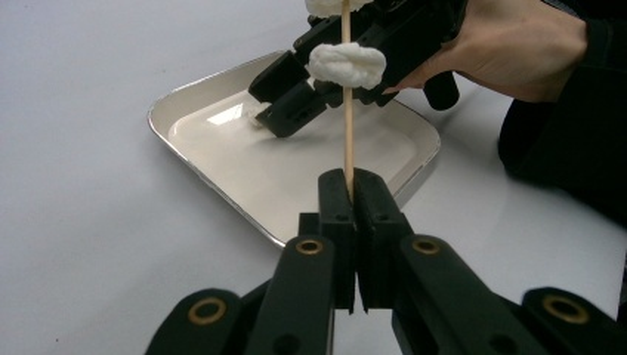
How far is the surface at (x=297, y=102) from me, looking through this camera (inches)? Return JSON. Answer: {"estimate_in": 7.7}
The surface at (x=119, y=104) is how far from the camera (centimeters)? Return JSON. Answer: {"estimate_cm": 21.9}
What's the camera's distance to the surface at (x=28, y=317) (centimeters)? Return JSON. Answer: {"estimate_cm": 12.8}
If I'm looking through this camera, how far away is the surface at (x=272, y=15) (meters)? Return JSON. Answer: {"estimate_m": 0.356}
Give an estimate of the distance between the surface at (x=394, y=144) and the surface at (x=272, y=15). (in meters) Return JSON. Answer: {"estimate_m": 0.223}
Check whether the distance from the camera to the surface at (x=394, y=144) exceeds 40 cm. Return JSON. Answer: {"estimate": false}
